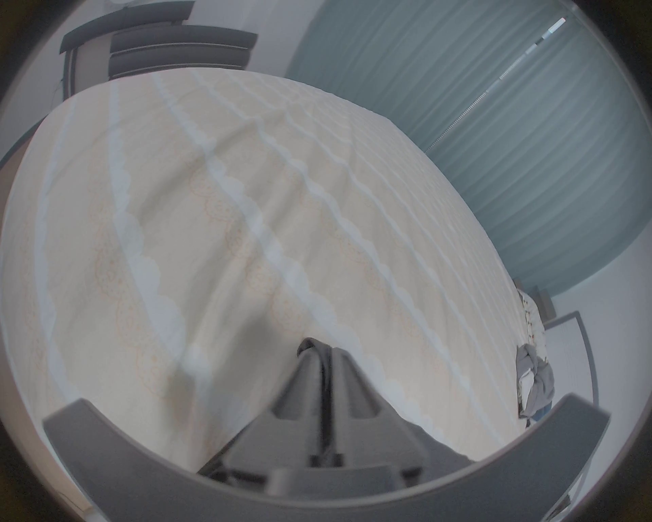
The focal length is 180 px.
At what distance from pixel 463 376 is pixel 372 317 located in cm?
16.4

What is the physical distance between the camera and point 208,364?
68 mm

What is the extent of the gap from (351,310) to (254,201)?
10.8cm

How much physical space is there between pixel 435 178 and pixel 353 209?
0.636 meters

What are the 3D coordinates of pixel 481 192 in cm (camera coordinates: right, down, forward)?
(114.4, -51.0, 97.7)

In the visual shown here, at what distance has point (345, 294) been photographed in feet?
0.418

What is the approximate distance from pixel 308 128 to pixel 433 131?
1328 millimetres

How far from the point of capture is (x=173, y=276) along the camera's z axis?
0.076 m

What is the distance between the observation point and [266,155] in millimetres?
153

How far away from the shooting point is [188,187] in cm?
10.0

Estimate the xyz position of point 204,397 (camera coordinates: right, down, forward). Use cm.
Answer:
(-5.7, 6.4, 6.0)

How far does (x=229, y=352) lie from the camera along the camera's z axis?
0.076 meters

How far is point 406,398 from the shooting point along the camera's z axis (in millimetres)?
110

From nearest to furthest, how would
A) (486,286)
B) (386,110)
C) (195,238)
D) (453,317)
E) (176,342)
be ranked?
(176,342) → (195,238) → (453,317) → (486,286) → (386,110)

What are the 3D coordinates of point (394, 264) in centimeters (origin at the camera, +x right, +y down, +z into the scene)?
(7.0, 0.3, 17.3)

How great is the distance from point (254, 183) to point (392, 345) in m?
0.171

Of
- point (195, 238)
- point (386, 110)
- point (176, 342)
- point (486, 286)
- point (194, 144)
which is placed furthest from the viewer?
point (386, 110)

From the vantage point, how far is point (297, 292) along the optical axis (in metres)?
0.110

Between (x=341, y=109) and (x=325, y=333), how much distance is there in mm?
570

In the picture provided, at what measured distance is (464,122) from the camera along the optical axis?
2.658 feet

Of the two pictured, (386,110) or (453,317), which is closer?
(453,317)

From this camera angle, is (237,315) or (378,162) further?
(378,162)

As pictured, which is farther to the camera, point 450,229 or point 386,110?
point 386,110
